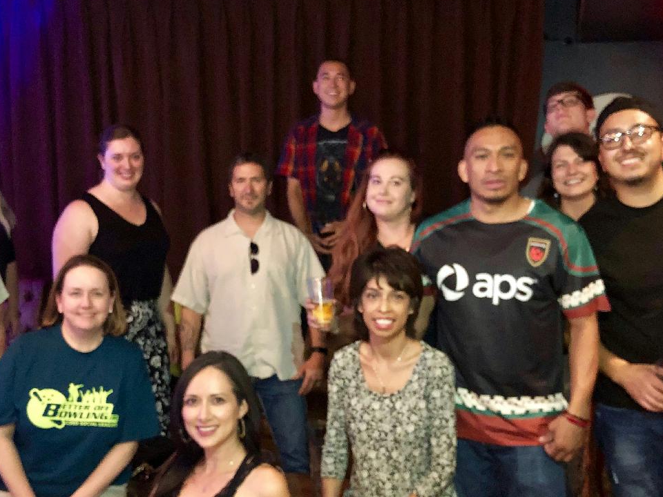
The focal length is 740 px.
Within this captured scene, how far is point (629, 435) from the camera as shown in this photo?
2.14 metres

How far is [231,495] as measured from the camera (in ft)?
5.75

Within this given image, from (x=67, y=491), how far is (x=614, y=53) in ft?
12.6

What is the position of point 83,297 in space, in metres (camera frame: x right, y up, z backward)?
(-0.75, -0.15, -2.24)

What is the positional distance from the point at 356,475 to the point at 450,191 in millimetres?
2273

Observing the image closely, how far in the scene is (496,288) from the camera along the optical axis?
209cm

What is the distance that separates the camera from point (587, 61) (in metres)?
4.48

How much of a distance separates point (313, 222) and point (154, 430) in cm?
158

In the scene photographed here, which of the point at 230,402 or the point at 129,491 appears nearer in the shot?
the point at 230,402

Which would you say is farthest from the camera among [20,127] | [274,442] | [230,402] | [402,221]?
[20,127]

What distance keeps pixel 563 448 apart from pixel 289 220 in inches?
101

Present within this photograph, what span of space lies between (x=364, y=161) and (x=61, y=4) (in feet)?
7.72

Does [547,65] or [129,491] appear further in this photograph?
[547,65]

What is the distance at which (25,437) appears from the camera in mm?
2242

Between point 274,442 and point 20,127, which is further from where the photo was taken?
point 20,127

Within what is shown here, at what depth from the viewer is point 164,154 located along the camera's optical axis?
451 centimetres

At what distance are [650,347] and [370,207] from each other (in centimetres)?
100

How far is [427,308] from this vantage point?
2.28m

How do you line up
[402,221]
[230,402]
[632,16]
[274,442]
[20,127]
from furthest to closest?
[20,127] → [632,16] → [274,442] → [402,221] → [230,402]

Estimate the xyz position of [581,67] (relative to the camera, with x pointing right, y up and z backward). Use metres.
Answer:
(1.48, 1.07, -4.48)

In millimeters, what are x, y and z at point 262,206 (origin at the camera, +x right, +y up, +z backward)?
(-269, 162, -2931)

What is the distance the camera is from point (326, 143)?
3.62 m

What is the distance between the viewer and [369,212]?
2.67 meters
